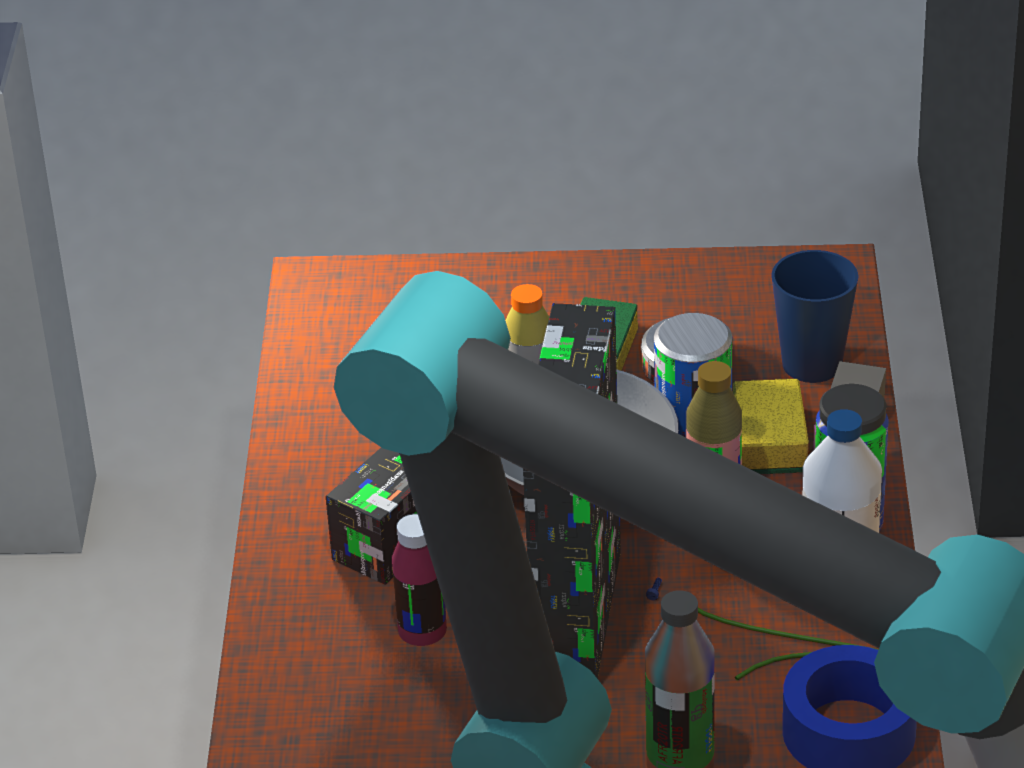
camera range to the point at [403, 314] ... 2.19 meters.
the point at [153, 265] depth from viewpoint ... 4.36 meters.
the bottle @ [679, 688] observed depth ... 2.45 meters.
